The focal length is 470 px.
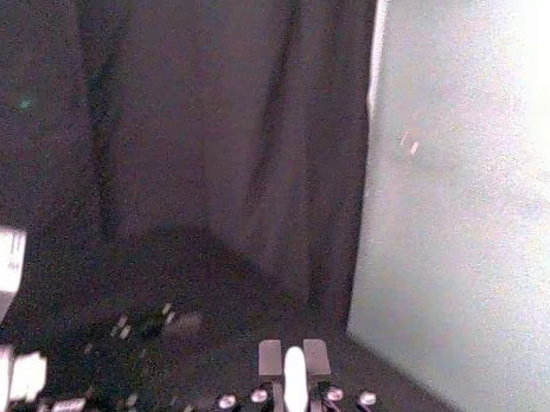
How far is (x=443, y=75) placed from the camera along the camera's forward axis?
30.14 inches

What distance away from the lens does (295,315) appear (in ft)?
2.15

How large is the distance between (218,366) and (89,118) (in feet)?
1.43

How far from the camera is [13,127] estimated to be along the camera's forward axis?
2.198ft

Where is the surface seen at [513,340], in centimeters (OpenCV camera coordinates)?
(38.6, 21.7, 77.5)

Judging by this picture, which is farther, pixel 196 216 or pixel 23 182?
pixel 196 216

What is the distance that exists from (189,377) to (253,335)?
0.10 metres

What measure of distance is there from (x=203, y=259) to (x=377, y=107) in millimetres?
431

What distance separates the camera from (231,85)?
813 millimetres

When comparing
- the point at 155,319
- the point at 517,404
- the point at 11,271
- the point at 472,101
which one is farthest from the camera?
the point at 517,404

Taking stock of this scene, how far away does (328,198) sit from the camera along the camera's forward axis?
926 mm

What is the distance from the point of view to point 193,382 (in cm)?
53.0

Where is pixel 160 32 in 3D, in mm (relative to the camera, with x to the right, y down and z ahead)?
(-184, -280, 730)

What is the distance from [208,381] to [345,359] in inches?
6.59

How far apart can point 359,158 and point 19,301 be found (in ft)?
2.02

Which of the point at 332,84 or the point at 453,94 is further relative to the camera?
the point at 332,84

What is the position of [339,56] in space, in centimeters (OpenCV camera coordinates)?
(11.6, -27.0, 82.8)

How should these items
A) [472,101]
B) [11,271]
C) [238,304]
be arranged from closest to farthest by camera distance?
[11,271] < [238,304] < [472,101]

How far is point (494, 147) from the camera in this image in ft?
2.39

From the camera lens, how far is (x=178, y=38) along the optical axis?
74.7cm

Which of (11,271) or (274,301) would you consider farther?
(274,301)

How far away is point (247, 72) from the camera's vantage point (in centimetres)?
81.2

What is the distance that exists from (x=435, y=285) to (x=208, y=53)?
0.58 metres
